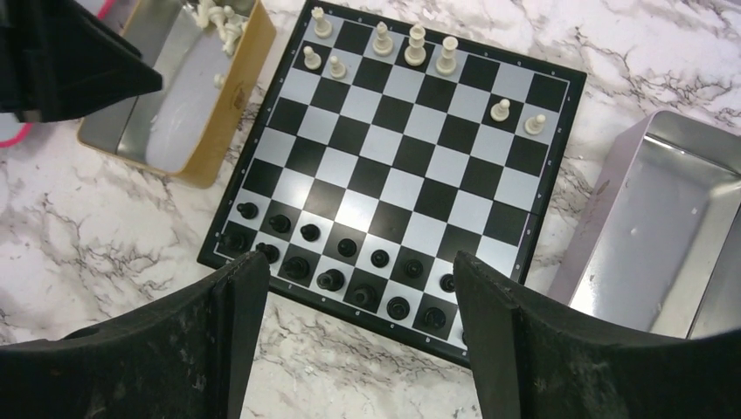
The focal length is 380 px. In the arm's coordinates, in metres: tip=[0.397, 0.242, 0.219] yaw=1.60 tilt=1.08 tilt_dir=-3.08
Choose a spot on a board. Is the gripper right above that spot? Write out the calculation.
Board: at (382, 161)
Going straight down, the gripper lands at: (384, 277)
Offset right in the image ≈ 0.000 m
Offset up in the image ≈ 0.105 m
Image right, in the arm's axes = (cos(yaw), sin(yaw)) = (cos(1.60), sin(1.60)) = (-0.029, 1.000)
Image up, in the arm's axes = (-sin(yaw), cos(yaw)) = (-1.000, -0.029)
Move = offset right × image right + offset up × image up = 0.000 × (-0.029, 1.000) + 0.105 × (-1.000, -0.029) = (-0.105, -0.003) m
Target = tip + move = (0.397, 0.242) + (-0.105, -0.003) = (0.292, 0.239) m
Length of the move = √((-0.105)² + (-0.003)²) = 0.105 m
Lined up (within 0.02 m)? 0.105 ≥ 0.02, so no
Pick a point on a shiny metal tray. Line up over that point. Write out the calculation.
Shiny metal tray: at (649, 270)
Going straight down, the gripper lands at: (384, 277)
Offset right in the image ≈ 0.229 m
Offset up in the image ≈ 0.002 m
Image right, in the arm's axes = (cos(yaw), sin(yaw)) = (cos(1.60), sin(1.60)) = (-0.029, 1.000)
Image up, in the arm's axes = (-sin(yaw), cos(yaw)) = (-1.000, -0.029)
Move = offset right × image right + offset up × image up = 0.229 × (-0.029, 1.000) + 0.002 × (-1.000, -0.029) = (-0.009, 0.229) m
Target = tip + move = (0.397, 0.242) + (-0.009, 0.229) = (0.388, 0.471) m
Length of the move = √((-0.009)² + 0.229²) = 0.229 m
Lined up already (within 0.02 m)? 0.229 ≥ 0.02, so no
